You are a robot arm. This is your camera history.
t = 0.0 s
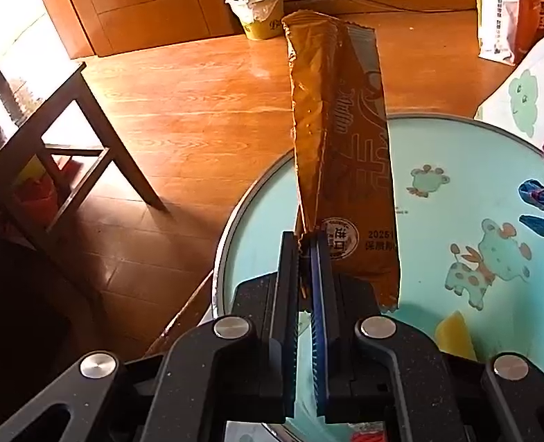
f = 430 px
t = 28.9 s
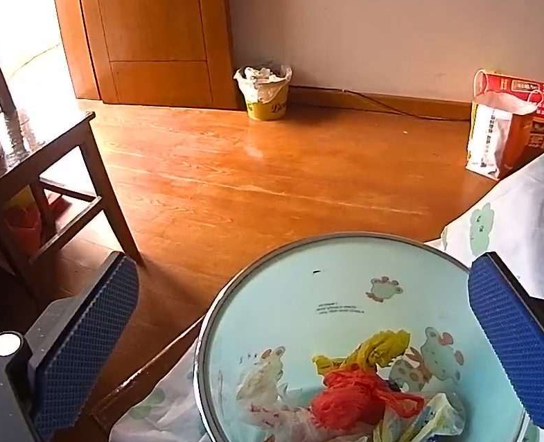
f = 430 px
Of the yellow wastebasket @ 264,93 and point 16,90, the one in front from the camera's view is the yellow wastebasket @ 264,93.
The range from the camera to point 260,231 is 1265 mm.
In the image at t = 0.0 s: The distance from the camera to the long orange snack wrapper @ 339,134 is 160 mm.
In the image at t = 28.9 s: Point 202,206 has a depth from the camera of 1377 mm.
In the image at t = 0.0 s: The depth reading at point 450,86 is 1186 mm.
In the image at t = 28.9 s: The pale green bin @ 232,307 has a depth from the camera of 291 mm.
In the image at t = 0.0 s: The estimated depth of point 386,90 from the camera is 1246 mm.
